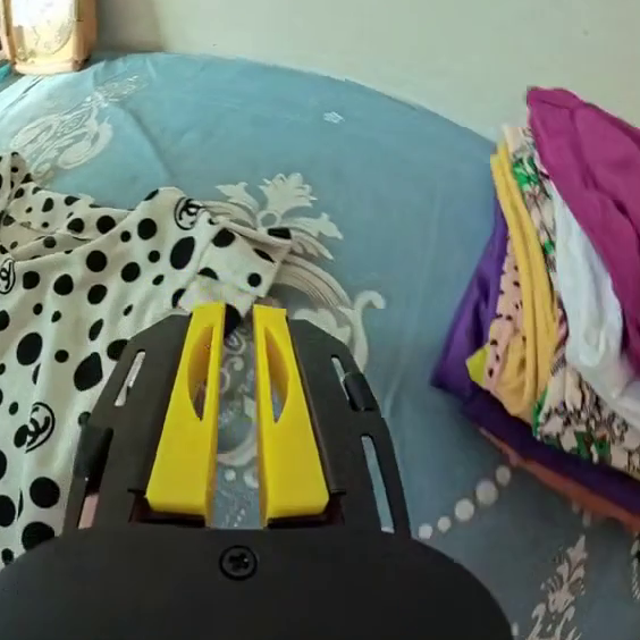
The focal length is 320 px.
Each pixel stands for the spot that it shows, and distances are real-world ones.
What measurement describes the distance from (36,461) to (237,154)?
31.2cm

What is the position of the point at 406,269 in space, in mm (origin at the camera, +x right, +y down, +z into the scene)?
(70, -39, 252)

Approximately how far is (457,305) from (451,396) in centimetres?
7.2

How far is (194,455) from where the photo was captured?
0.207 feet

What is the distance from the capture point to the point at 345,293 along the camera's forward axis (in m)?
0.233

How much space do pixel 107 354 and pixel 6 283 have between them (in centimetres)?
12.5

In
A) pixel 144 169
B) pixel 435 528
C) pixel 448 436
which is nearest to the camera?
pixel 435 528

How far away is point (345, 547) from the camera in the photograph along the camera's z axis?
50 mm

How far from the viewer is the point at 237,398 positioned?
0.187 metres

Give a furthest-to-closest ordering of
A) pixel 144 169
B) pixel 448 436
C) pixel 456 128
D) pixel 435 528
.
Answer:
pixel 456 128
pixel 144 169
pixel 448 436
pixel 435 528

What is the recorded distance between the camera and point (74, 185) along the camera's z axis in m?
0.244

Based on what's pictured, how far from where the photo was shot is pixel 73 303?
0.180 m

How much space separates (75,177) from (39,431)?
10.59 inches

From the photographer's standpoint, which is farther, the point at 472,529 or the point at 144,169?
the point at 144,169

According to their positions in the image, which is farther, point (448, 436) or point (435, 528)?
point (448, 436)

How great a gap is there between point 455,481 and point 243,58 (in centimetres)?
59.8

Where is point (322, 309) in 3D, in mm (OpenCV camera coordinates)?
(2, -8, 225)

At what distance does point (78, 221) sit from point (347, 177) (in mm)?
247

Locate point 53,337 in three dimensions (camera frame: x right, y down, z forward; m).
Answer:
(-0.178, 0.013, 0.165)

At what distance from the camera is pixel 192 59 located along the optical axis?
1.300 ft

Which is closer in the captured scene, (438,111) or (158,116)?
(158,116)

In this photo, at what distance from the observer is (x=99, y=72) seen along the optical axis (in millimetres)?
369

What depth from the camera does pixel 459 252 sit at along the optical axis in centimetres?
27.1
